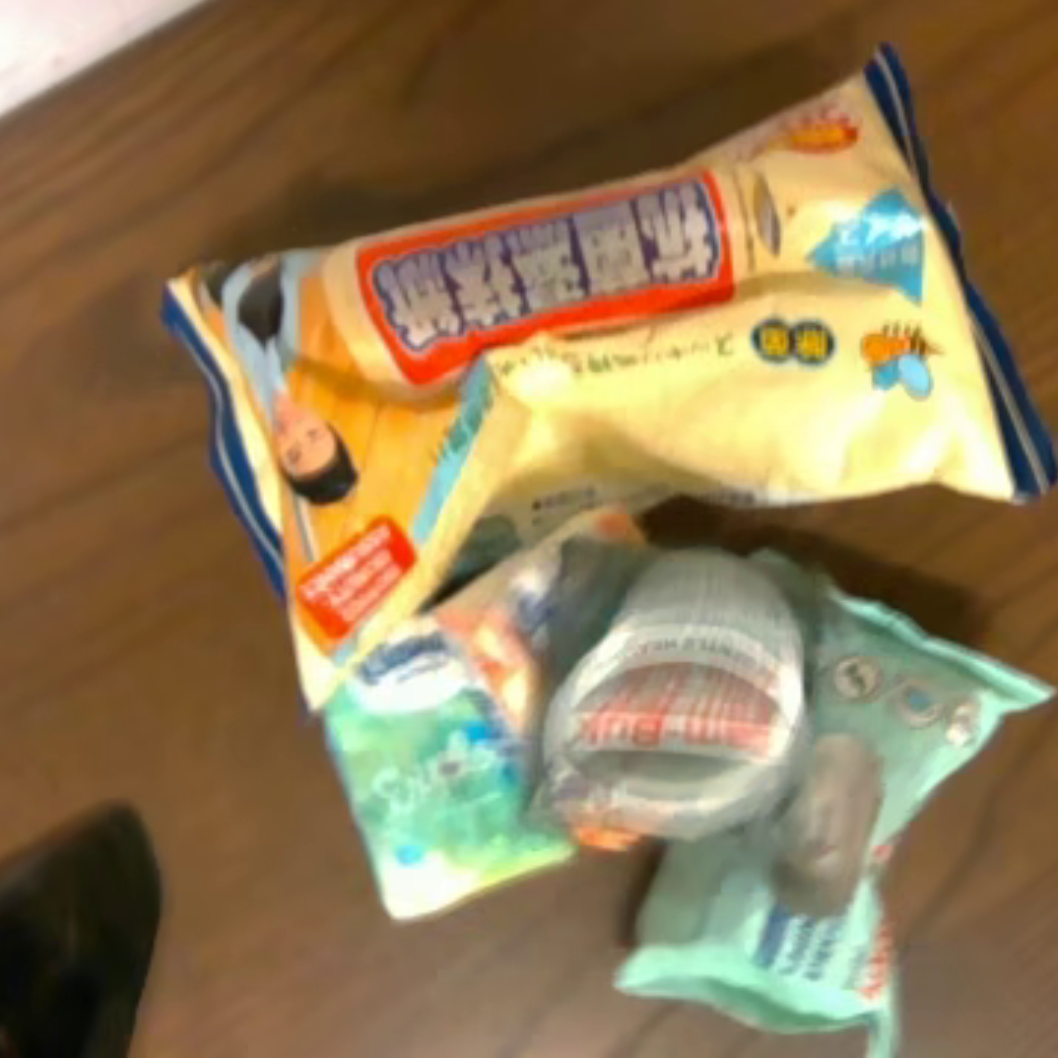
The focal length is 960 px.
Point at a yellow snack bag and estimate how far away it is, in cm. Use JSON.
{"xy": [701, 329], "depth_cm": 22.6}
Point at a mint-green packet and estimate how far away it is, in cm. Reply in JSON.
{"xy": [793, 970], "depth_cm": 23.6}
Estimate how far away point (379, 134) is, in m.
0.290
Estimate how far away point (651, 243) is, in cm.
21.9
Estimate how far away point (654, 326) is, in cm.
22.9
